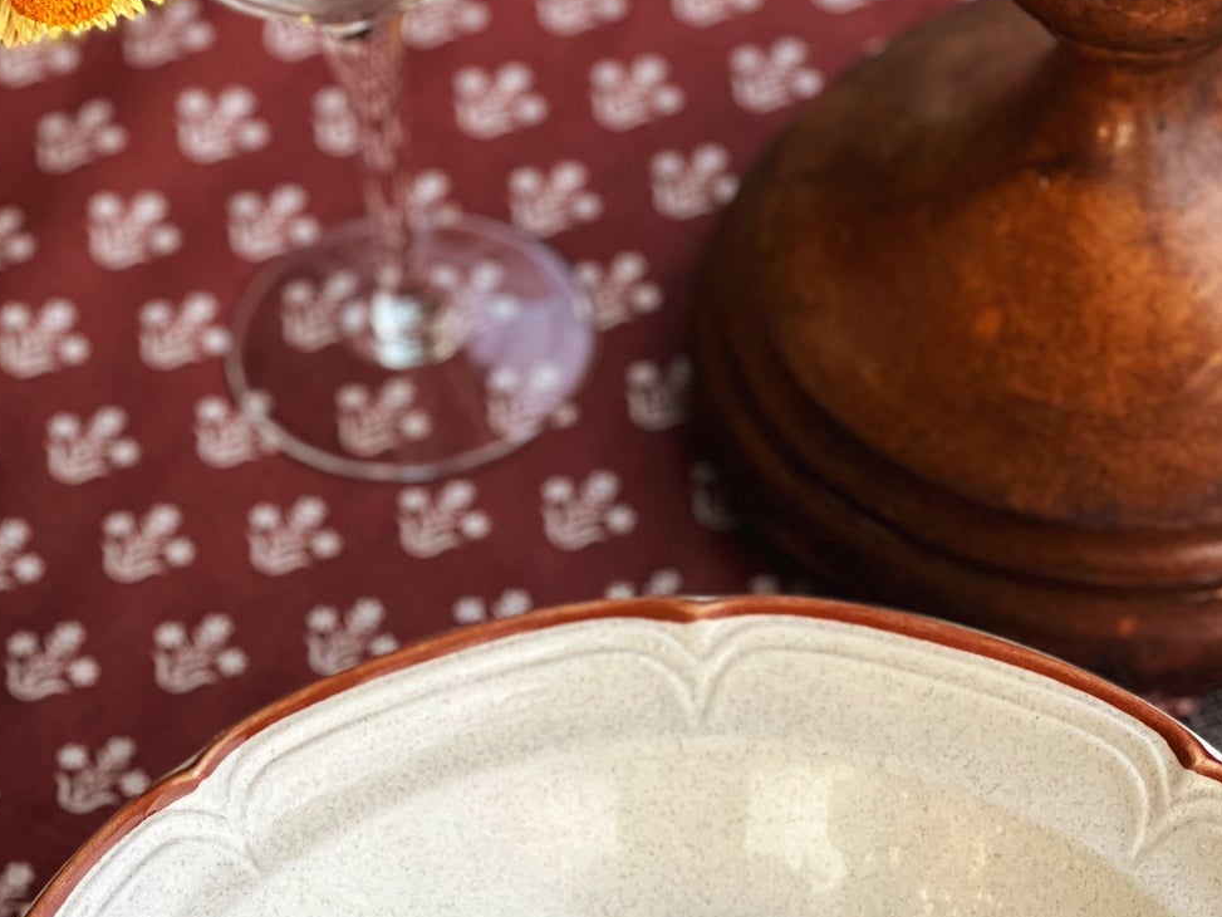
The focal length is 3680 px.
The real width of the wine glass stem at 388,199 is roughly 0.9 cm.
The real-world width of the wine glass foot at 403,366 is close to 7.3 cm.
